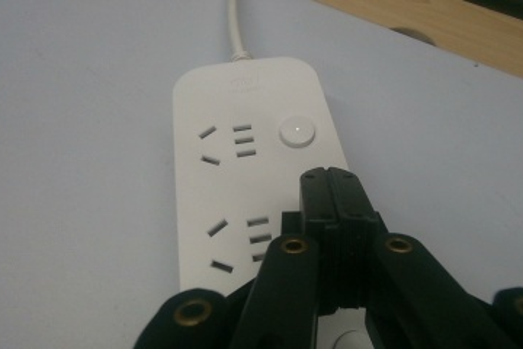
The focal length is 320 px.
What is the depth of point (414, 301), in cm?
5.2
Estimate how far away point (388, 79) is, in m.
0.19
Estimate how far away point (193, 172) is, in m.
0.12
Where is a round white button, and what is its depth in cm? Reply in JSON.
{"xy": [297, 128], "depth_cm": 13.0}
